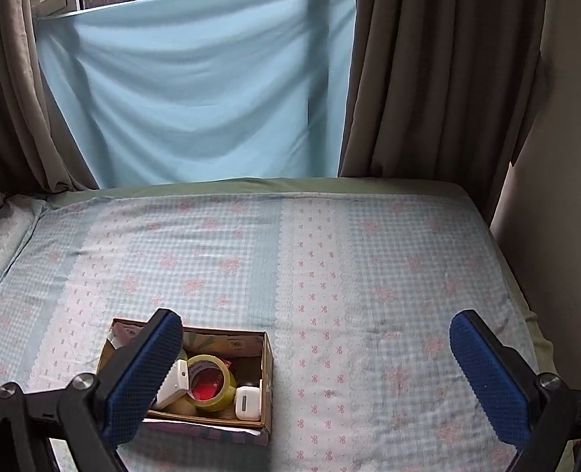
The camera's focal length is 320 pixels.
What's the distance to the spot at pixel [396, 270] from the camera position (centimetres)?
69.2 cm
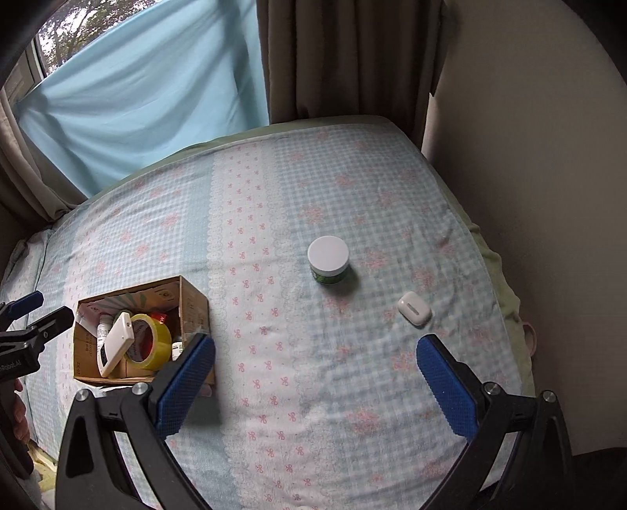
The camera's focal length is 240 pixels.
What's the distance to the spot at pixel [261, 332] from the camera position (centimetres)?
37.0 cm
